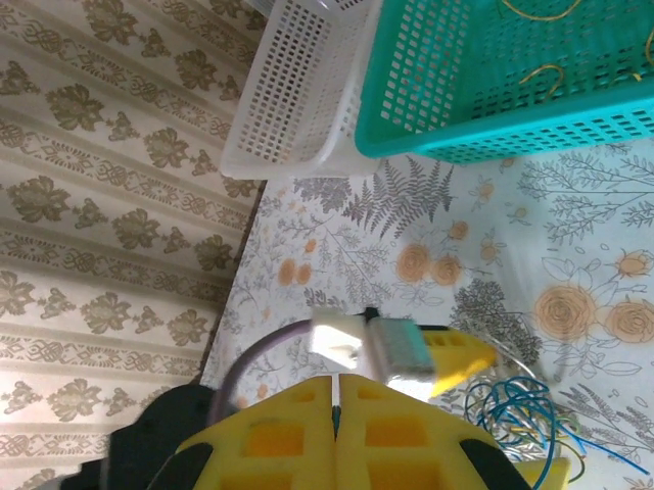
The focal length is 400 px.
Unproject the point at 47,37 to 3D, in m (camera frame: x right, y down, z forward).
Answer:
(-0.385, -0.283, 0.538)

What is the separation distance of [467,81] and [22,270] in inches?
24.62

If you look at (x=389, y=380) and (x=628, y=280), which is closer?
(x=389, y=380)

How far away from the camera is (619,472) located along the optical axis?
239 millimetres

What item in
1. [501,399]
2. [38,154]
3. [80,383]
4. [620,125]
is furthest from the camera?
[80,383]

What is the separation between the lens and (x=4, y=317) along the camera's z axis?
54.8 centimetres

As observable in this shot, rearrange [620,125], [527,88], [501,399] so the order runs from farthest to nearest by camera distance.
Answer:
[527,88]
[501,399]
[620,125]

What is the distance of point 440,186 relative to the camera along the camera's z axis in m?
0.403

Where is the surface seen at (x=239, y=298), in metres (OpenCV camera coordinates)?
(-0.144, 0.086, 0.638)

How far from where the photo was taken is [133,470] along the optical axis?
180 mm

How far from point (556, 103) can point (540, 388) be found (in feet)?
0.636

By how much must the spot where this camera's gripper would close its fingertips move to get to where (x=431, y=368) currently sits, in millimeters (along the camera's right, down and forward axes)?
(46, 22, 92)

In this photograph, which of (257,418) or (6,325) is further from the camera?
(6,325)

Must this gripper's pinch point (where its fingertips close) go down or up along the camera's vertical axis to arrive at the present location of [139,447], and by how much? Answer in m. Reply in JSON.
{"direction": "down", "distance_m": 0.060}

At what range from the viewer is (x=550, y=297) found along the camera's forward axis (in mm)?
296

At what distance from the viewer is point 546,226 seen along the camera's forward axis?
31.4 centimetres

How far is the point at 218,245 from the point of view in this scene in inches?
28.59

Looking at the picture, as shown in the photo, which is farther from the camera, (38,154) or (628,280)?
(38,154)

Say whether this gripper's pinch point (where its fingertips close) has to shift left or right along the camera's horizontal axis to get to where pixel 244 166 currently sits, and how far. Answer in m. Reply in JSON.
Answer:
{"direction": "left", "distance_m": 0.113}

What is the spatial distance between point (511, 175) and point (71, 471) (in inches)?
29.70

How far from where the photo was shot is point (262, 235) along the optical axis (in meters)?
0.643

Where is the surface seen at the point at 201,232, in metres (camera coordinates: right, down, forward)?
(-0.226, -0.022, 0.704)

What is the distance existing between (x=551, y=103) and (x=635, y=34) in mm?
153

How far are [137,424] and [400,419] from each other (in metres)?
0.169

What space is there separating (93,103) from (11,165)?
13.9 cm

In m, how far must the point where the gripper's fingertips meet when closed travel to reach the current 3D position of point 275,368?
0.449

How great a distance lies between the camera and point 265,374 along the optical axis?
53.2 centimetres
